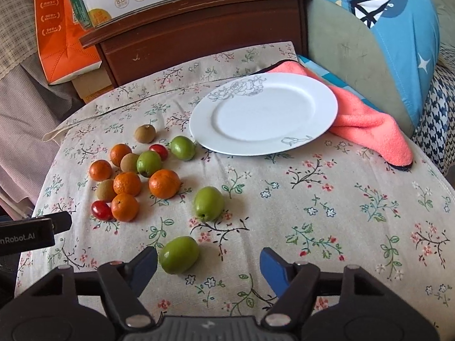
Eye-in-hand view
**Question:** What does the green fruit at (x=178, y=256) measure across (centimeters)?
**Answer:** 3.6 cm.

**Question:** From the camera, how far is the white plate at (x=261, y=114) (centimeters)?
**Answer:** 30.2 cm.

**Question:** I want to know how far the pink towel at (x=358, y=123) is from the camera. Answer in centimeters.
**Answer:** 23.5 cm.

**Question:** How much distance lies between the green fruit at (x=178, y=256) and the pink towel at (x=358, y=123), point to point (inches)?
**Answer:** 9.9 in.

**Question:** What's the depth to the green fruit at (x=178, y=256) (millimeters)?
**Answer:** 185 mm.

